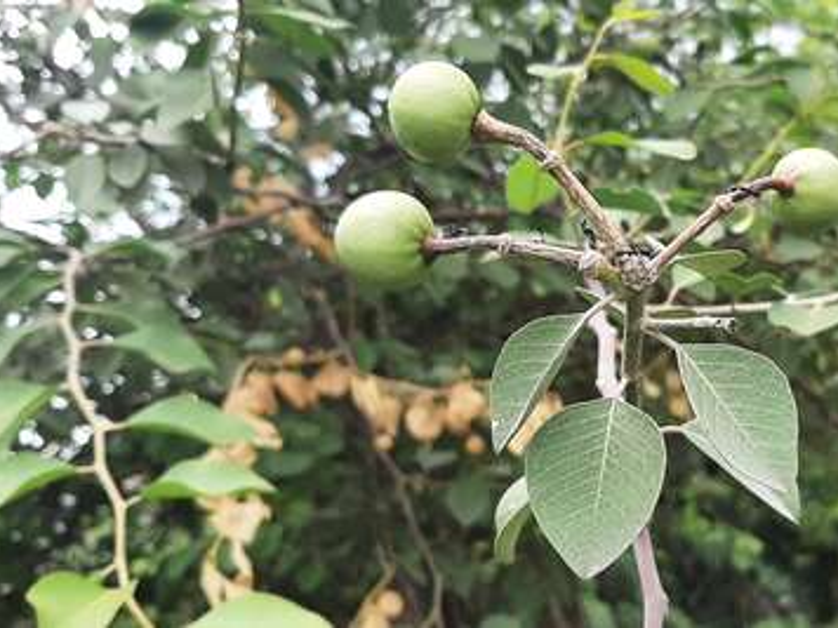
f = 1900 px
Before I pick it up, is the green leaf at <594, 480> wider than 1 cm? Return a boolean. true
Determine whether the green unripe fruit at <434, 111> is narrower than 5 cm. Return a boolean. true
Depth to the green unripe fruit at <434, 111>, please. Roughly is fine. approximately 47 cm
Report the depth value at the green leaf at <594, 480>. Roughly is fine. approximately 44 cm
